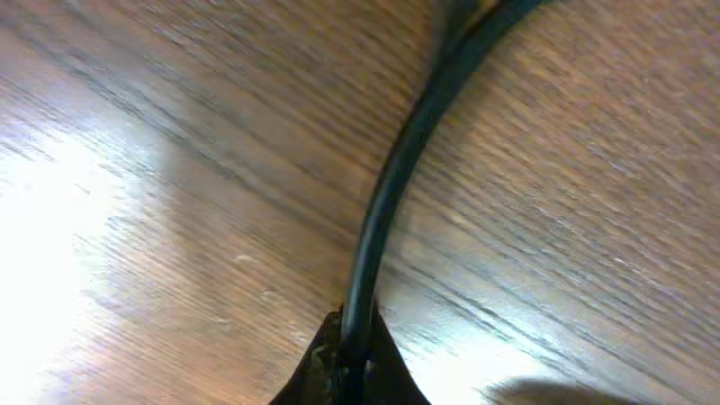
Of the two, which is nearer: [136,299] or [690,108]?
[690,108]

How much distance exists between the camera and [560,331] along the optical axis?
0.095m

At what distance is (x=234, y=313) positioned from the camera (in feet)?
0.336

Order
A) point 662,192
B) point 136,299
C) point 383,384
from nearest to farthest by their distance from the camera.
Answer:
1. point 383,384
2. point 662,192
3. point 136,299

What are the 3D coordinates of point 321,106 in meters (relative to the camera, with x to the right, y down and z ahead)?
(-0.009, -0.022, 0.082)

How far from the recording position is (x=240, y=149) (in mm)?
87

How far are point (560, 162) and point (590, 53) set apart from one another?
0.91 inches

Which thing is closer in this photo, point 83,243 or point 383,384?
point 383,384

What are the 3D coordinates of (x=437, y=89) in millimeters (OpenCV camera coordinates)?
(16, -24, 77)

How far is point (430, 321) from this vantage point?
98 millimetres

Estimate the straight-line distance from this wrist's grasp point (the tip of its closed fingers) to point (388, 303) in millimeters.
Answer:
11

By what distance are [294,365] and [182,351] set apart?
3.4 cm

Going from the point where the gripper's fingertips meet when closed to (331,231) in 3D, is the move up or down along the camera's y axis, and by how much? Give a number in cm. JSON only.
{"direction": "up", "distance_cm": 2.7}

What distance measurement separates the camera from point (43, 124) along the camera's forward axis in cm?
8.9

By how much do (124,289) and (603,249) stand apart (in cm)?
12.8

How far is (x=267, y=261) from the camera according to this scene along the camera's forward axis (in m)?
0.096

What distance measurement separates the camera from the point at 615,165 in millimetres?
82

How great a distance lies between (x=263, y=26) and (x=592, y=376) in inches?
4.80

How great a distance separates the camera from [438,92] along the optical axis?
77mm

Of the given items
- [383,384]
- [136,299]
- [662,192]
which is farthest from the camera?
[136,299]

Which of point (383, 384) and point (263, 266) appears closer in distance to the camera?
point (383, 384)

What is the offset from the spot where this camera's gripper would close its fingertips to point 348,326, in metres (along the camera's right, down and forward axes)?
(-0.002, -0.006, -0.014)

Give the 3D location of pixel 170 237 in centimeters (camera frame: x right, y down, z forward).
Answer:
(-5.1, 0.9, 9.7)

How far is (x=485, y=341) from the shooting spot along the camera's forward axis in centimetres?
9.8

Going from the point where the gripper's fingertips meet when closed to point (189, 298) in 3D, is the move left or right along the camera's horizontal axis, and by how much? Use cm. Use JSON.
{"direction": "left", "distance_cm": 4.7}
